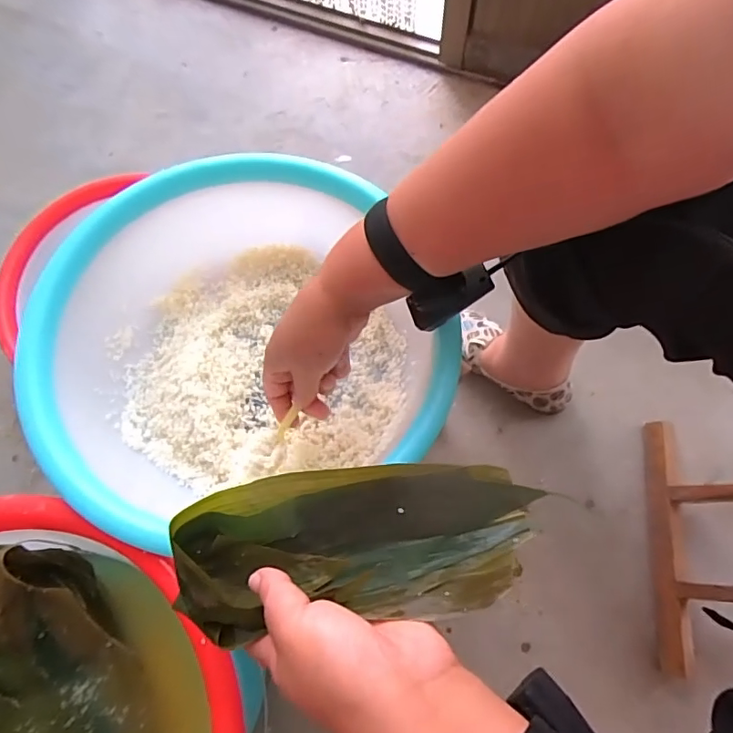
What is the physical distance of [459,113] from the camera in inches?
36.56

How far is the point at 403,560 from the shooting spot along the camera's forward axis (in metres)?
0.30

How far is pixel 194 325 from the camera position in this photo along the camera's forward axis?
1.759ft

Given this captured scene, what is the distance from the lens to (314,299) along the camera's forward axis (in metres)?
0.37

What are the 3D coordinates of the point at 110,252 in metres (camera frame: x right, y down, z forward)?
(-0.241, -0.108, 0.479)

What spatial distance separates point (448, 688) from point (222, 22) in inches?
45.70

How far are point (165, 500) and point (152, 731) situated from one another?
7.11 inches

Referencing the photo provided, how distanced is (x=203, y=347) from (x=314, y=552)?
0.28m

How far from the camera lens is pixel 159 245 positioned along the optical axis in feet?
1.70

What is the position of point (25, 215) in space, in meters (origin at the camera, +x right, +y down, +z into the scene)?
(-0.634, -0.280, 0.942)

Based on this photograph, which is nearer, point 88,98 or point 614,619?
point 614,619

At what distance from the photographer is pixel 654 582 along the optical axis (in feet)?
2.15

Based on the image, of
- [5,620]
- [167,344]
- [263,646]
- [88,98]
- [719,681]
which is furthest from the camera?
[88,98]

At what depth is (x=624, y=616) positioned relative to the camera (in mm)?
657

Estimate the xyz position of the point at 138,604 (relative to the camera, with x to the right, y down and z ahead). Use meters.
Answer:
(-0.198, 0.207, 0.440)

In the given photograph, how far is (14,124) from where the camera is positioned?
3.116 feet

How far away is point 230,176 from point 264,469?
11.10 inches

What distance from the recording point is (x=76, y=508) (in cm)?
37.5

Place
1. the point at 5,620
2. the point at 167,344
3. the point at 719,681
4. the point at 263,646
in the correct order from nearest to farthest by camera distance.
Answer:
the point at 263,646 < the point at 5,620 < the point at 167,344 < the point at 719,681

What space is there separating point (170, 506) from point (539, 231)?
0.39 m

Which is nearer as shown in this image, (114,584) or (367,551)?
(367,551)

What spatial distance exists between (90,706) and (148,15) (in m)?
1.16

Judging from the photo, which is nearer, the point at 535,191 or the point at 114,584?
the point at 535,191
